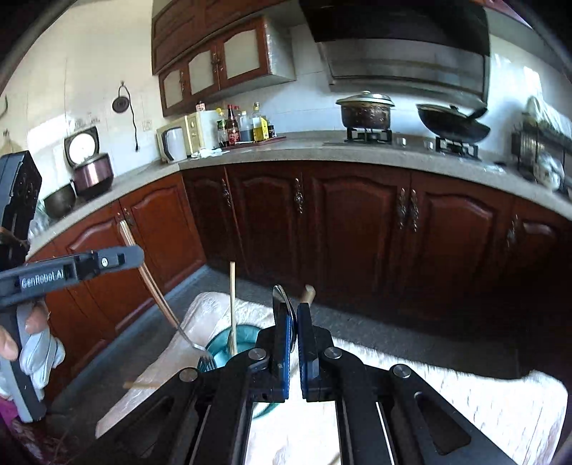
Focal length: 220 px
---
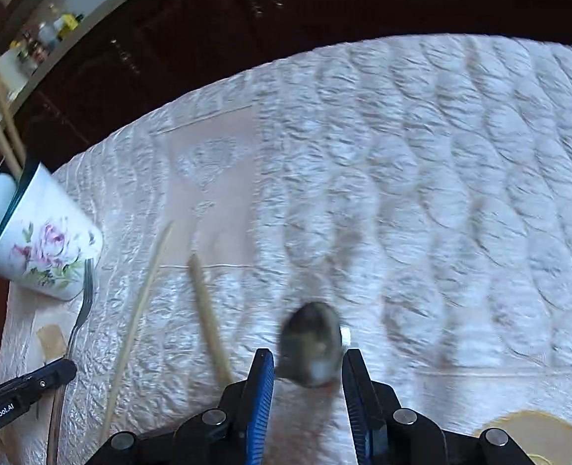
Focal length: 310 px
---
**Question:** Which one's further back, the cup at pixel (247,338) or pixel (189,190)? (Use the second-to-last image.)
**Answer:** Pixel (189,190) sits farther back.

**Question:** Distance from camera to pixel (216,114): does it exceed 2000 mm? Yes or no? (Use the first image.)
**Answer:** no

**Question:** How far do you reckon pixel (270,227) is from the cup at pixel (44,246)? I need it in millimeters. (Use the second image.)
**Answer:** Roughly 202 mm in a straight line.

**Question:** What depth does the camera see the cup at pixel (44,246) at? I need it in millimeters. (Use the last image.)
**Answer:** Approximately 205 mm.

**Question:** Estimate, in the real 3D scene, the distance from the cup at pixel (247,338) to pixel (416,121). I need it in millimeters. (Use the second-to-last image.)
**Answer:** It's about 1246 mm.

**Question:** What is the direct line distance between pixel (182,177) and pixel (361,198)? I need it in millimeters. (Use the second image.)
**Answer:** They're about 145 mm apart.

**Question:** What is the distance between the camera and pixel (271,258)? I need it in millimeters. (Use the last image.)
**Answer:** 173 mm from the camera.

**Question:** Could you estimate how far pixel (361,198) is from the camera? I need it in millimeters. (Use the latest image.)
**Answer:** Somewhere near 169 mm.

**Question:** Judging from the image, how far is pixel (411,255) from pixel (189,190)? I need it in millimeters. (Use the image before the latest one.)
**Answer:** Somewhere around 1206 mm.

